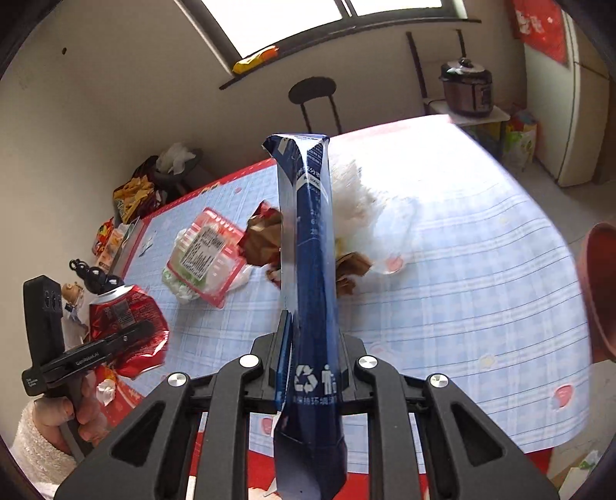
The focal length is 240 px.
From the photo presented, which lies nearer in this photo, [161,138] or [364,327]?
[364,327]

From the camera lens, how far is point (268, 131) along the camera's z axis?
125.7cm

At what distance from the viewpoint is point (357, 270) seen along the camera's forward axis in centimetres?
27.5

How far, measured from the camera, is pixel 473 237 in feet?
0.882

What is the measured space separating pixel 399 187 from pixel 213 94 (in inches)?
47.98

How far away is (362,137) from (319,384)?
55.3cm

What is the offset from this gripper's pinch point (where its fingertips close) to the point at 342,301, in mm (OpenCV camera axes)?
(46, 25, 183)

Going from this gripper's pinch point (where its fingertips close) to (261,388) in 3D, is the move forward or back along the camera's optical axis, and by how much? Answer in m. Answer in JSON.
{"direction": "back", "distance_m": 0.059}

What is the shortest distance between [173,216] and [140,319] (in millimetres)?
611

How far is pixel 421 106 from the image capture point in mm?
1109

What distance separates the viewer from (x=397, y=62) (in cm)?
89.2

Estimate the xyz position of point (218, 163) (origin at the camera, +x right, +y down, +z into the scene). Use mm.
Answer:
(-585, -611, 1409)

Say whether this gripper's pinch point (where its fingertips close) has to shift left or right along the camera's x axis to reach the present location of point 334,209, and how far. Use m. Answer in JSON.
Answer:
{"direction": "right", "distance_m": 0.029}

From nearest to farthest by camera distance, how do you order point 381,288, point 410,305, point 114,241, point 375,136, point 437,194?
point 410,305 → point 381,288 → point 437,194 → point 375,136 → point 114,241

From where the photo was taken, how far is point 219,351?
0.349 metres

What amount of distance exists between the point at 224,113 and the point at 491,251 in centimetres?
140.2

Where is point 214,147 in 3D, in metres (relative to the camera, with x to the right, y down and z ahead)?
(-0.583, -0.684, 1.308)

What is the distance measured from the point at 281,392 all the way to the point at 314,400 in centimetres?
1.3

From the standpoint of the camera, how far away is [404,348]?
24.4 centimetres

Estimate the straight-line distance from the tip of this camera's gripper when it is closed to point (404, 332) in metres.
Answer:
0.178

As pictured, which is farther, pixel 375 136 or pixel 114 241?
pixel 114 241

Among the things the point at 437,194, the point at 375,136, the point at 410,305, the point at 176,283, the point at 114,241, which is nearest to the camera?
the point at 410,305

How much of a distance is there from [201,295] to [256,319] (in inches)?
4.78

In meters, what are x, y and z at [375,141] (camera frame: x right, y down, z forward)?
(0.154, -0.255, 0.470)

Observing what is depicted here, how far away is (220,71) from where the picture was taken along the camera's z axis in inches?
36.05

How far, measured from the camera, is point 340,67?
0.949 m
